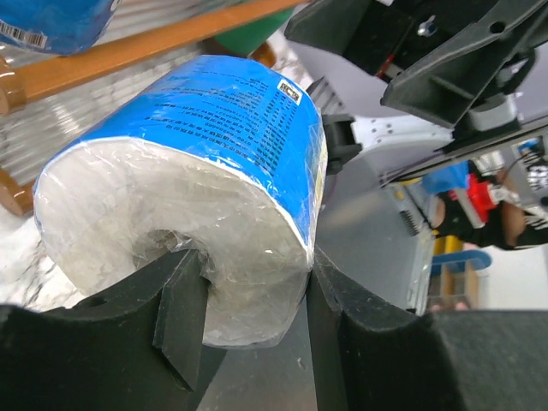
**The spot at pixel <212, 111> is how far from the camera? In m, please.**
Estimated at 0.118 meters.

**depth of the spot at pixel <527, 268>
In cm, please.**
I'd estimate 226.2 centimeters.

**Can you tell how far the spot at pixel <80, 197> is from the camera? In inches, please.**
About 4.4 inches.

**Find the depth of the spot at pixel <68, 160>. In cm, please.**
The spot at pixel <68, 160> sits about 10.5 centimeters away.

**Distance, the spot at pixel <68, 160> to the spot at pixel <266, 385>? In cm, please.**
About 44.9 centimeters.

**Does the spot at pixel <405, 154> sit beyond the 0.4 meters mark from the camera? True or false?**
true

